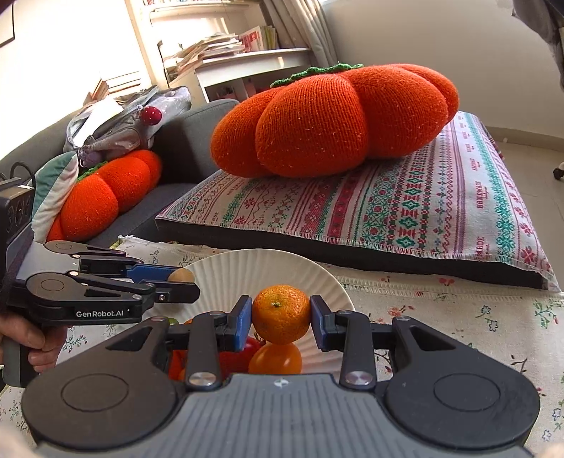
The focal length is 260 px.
Operator: In this photo, does pixel (219, 196) lie less than 700 millimeters from the point the shot was taken from? Reply YES or NO.
Robot: YES.
Operator: Using depth, how far is pixel (332, 397) from pixel (148, 144)? Answer in millimeters.
Robot: 690 millimeters.
Operator: Tell me if pixel (148, 144) is nearer to the camera than 980 millimeters. Reply YES or NO.
Robot: YES.
Operator: dist pixel (199, 188) to pixel (321, 116)? Answer in millimeters.
Robot: 282 millimeters.
Operator: Which one's further back, pixel (321, 116) or pixel (480, 103)?
Robot: Pixel (480, 103).
Operator: If I'm looking through this camera, how far away is pixel (199, 188)? Answer in millimeters.
Robot: 437 millimeters.
Operator: Please identify which of pixel (493, 285) and pixel (332, 397) is nearest the camera.
Robot: Pixel (332, 397).
